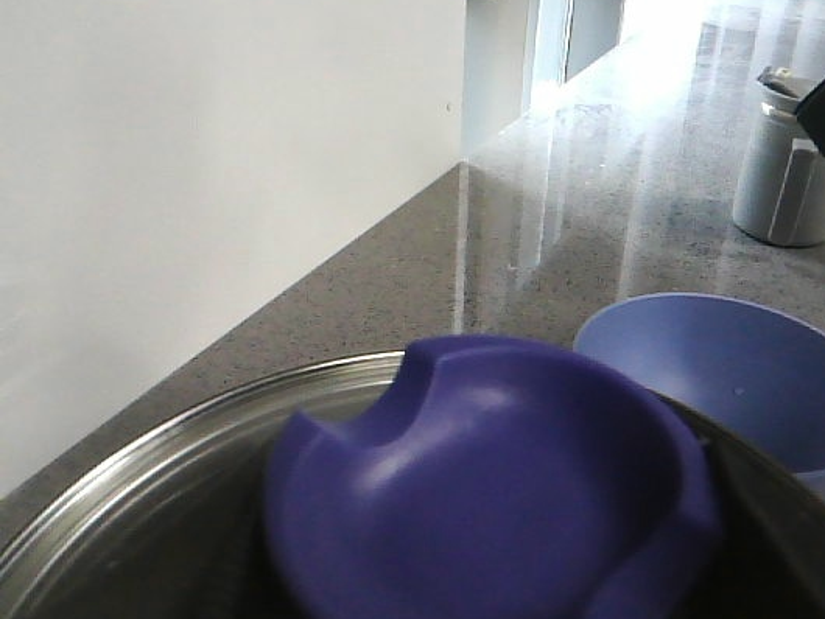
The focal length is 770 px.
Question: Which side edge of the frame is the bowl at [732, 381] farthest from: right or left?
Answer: left

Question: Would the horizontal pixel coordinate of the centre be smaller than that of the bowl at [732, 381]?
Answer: yes

